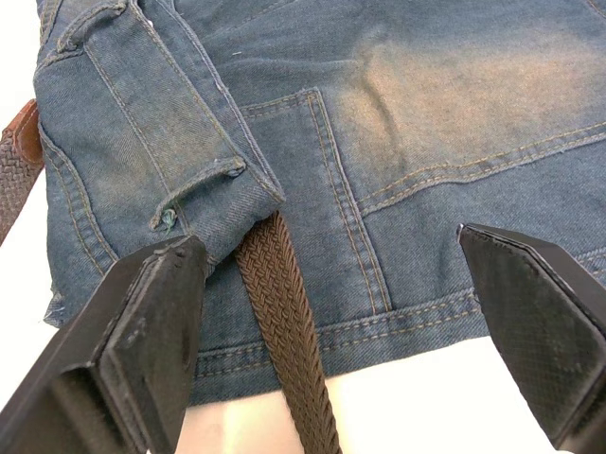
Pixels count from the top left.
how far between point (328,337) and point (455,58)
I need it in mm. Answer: The real-world distance between point (328,337) and point (455,58) is approximately 188 mm.
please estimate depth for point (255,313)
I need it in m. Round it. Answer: Relative to the camera, point (255,313) sits at a depth of 0.15 m.
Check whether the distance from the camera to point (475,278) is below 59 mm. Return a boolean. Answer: False
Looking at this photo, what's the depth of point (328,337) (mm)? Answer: Along the camera's viewing axis, point (328,337) is 148 mm out.
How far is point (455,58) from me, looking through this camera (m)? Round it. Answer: The range from the camera to point (455,58) is 0.23 m.
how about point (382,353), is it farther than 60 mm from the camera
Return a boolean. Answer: True
